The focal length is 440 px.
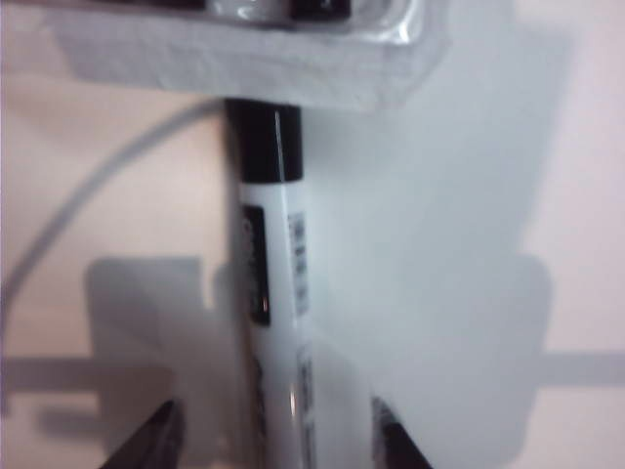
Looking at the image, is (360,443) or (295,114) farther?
(360,443)

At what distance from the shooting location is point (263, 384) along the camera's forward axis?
0.333ft

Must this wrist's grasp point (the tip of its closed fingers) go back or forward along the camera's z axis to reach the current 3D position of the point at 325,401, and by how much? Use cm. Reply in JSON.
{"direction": "forward", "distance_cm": 2.4}

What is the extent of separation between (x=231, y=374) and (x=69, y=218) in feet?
0.183

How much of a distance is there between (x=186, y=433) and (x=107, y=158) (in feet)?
0.246

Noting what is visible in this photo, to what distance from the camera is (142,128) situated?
0.333ft

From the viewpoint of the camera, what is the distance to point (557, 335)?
11.6 centimetres

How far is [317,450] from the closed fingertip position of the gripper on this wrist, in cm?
3.7

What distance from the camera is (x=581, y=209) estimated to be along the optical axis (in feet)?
0.352

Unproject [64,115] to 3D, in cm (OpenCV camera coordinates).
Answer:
(-5.7, -2.6, 10.0)

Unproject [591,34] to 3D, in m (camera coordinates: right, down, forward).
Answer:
(0.060, -0.044, 0.098)

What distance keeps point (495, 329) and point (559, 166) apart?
4.3cm

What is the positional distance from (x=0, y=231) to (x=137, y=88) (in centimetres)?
4.9

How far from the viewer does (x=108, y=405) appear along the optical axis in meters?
0.119

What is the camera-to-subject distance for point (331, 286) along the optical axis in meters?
0.111

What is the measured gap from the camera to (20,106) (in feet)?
0.328

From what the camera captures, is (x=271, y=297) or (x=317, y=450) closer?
(x=271, y=297)

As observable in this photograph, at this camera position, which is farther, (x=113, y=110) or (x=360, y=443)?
(x=360, y=443)

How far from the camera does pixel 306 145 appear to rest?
10.3cm

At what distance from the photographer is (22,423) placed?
120mm

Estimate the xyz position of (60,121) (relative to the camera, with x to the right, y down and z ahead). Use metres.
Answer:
(-0.058, -0.025, 0.101)

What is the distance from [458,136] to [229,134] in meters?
0.052

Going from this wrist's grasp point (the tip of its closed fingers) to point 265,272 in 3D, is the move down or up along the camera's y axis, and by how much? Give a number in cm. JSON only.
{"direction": "up", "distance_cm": 2.9}

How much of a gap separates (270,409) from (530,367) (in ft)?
0.226

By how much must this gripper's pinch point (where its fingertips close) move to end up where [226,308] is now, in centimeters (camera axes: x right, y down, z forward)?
(-1.4, -1.8, 1.7)
